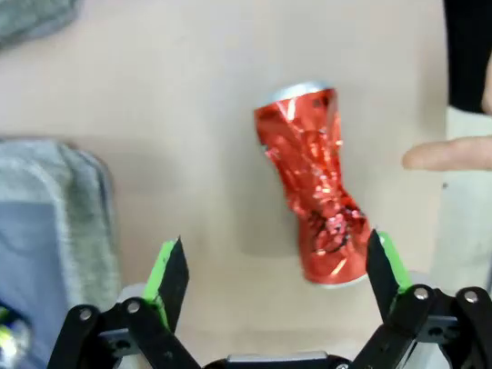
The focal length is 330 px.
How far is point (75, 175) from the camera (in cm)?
17.9
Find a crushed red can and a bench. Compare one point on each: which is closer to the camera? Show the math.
Crushed red can: pixel (316, 183), depth ≈ 17.9 cm
Bench: pixel (205, 42), depth ≈ 20.9 cm
Depths: 17.9 < 20.9
Closer: crushed red can
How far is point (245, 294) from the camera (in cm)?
23.4
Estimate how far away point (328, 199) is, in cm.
17.9
